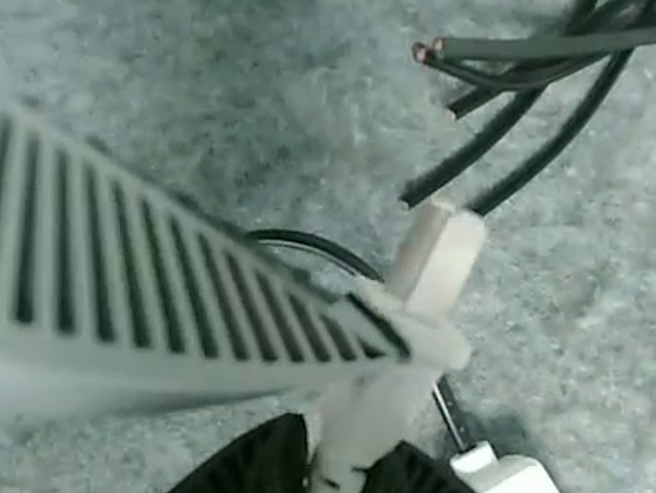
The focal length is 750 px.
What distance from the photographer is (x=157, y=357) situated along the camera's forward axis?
70mm

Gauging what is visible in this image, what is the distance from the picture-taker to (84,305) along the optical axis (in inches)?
2.63

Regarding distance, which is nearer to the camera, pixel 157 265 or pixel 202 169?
pixel 157 265

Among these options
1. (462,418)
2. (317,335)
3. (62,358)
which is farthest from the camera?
(462,418)

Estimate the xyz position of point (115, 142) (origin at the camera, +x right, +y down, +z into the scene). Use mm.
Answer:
(-59, -29, 218)

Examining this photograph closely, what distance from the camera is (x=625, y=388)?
0.683 ft

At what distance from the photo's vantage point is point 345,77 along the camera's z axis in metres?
0.22

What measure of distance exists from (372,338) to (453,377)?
11.9 cm

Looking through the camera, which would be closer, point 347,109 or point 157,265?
point 157,265

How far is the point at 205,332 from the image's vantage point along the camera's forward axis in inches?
2.99

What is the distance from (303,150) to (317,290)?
0.13m

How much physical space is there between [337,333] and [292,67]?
0.470ft

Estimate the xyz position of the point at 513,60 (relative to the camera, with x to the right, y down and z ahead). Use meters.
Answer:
(0.053, -0.053, 0.216)

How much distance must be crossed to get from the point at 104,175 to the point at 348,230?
14.2 centimetres

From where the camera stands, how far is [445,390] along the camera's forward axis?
0.681 feet

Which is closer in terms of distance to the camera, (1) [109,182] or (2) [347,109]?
(1) [109,182]

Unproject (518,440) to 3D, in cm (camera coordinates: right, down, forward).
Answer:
(5.4, 5.5, 20.6)

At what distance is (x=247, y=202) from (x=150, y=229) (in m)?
0.14

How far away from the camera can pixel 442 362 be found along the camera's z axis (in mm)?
105

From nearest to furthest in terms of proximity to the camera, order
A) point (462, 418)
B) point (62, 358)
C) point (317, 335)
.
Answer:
point (62, 358) → point (317, 335) → point (462, 418)

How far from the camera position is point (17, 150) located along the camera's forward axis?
6.8 cm

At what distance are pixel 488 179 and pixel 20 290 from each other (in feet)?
0.56

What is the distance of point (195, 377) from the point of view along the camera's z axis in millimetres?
73
